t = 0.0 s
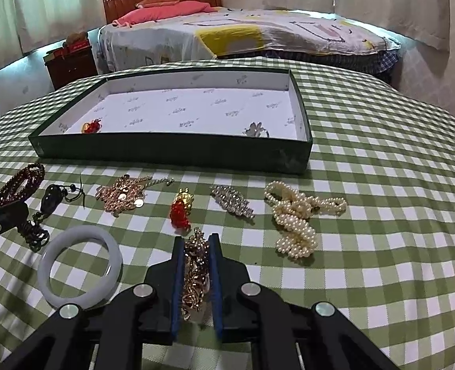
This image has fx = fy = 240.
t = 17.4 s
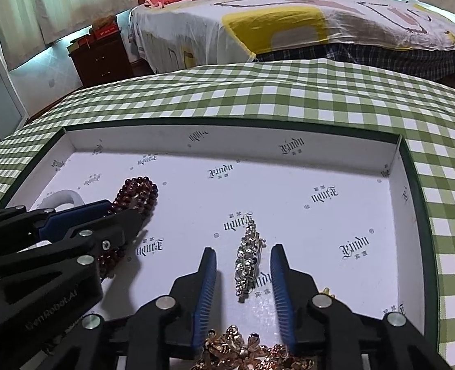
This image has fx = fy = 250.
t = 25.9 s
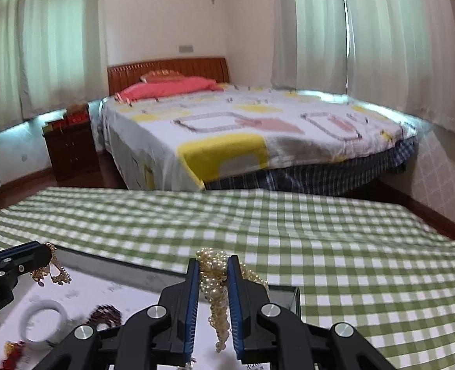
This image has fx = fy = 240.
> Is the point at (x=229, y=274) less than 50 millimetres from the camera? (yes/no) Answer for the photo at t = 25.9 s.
no
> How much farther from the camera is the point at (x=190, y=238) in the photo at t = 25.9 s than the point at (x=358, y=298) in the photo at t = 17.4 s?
207 millimetres
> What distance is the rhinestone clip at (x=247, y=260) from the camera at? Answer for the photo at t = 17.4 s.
around 128 millimetres
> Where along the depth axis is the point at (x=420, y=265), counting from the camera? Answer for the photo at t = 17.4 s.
around 87 millimetres
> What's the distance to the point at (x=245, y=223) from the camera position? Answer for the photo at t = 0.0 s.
around 172 millimetres
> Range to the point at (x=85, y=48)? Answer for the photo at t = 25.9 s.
around 1716 millimetres
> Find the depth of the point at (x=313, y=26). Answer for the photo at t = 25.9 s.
around 1436 millimetres
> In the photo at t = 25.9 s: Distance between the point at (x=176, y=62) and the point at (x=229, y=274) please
around 2694 millimetres
